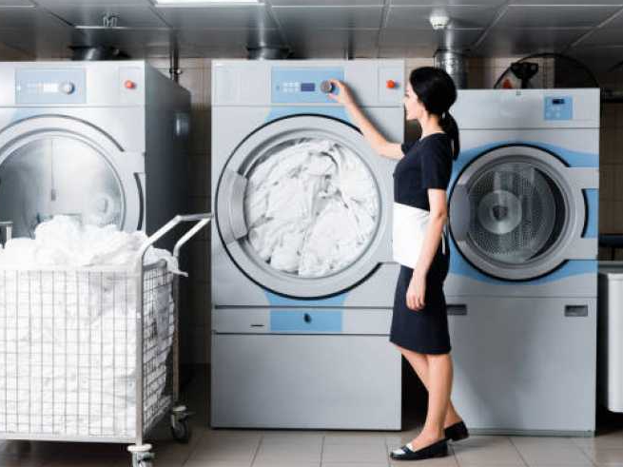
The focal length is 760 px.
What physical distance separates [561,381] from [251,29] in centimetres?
230

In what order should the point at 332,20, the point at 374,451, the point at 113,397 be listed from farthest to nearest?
the point at 332,20, the point at 374,451, the point at 113,397

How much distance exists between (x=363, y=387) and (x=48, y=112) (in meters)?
1.81

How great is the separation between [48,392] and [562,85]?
139 inches

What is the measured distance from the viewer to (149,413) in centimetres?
274

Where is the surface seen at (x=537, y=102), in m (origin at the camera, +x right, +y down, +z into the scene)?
(0.97, -0.56, 3.27)

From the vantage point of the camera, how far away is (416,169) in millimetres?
2906

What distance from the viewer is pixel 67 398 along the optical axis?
103 inches

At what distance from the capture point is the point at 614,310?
3292mm

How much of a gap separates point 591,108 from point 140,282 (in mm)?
2023

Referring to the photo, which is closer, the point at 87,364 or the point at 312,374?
the point at 87,364

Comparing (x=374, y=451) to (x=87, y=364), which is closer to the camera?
(x=87, y=364)

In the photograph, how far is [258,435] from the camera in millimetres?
3266

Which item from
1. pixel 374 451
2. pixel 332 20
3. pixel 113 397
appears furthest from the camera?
pixel 332 20

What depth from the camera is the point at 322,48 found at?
4470 mm

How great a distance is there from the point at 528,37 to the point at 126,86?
2.14m

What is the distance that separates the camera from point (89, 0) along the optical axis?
3429mm

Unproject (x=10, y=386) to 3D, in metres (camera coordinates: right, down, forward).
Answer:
(-1.03, 0.53, 2.62)

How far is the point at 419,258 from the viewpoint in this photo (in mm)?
2851

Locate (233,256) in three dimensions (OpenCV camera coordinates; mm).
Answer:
(-333, 97, 3263)

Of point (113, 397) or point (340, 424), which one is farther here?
point (340, 424)

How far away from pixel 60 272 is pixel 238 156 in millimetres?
962

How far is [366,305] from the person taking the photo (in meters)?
3.25
